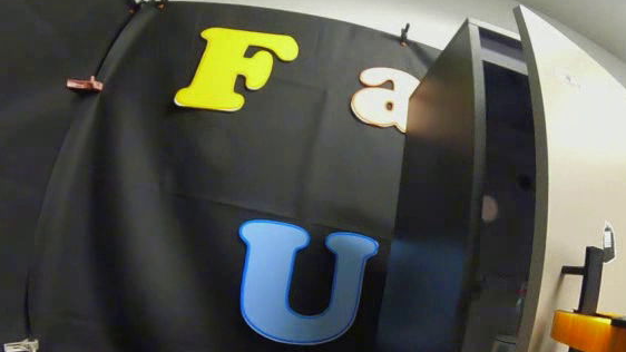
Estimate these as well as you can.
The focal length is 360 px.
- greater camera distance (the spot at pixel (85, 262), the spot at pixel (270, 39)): The spot at pixel (270, 39)
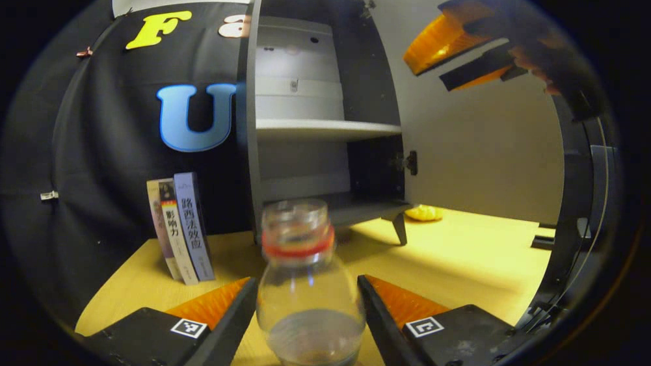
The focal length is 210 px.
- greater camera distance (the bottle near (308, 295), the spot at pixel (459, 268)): The spot at pixel (459, 268)
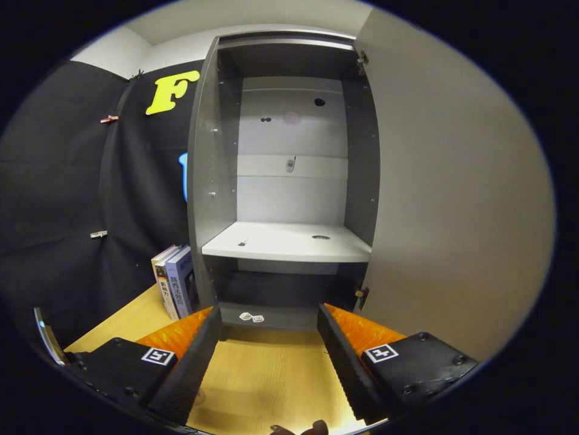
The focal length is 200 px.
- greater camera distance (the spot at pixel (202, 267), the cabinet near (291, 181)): The cabinet near (291, 181)
